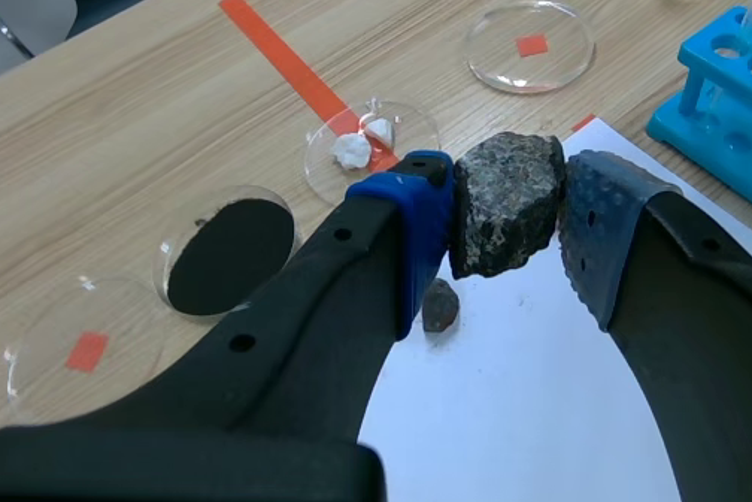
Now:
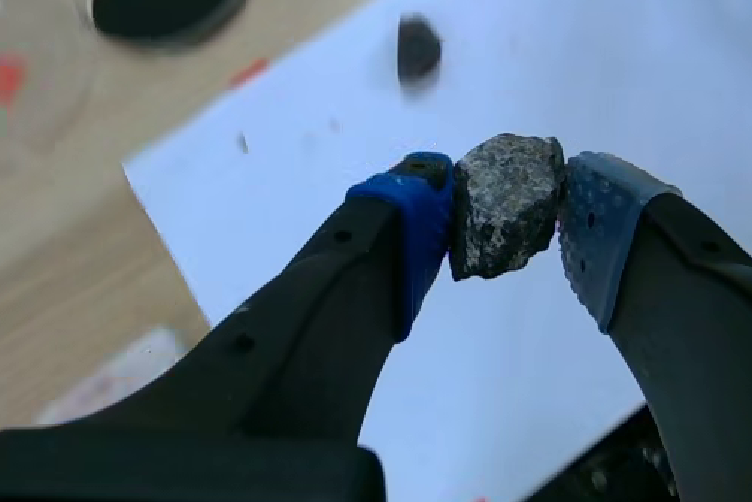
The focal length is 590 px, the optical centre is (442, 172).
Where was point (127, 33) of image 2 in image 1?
[194, 305]
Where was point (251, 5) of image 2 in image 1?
hidden
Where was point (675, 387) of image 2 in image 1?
on the gripper
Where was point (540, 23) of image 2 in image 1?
[541, 274]
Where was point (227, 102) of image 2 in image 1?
hidden
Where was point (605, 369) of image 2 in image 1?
out of view
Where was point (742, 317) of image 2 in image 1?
on the gripper
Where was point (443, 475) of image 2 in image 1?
out of view
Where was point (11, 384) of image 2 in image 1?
out of view
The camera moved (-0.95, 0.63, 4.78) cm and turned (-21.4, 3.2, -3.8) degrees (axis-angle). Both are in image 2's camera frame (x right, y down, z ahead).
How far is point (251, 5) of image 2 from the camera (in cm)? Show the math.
Same point in image 1: hidden, so can't triangulate
Depth ≈ 27.6 cm
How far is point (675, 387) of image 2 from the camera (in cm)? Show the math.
Same point in image 1: it moves with the camera, so can't triangulate
Depth ≈ 10.2 cm
